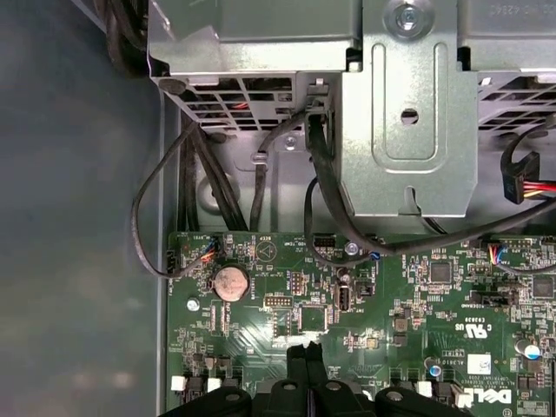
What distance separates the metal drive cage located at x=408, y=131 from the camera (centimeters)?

Maybe 12.2cm.

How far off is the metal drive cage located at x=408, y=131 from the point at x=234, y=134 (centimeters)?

It's about 12.6cm.

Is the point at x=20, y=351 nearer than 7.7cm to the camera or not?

No

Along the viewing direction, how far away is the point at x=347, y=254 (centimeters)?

The depth is 20.3cm.

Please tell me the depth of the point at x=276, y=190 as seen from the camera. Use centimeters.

22.1cm.

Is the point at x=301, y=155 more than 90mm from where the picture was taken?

Yes

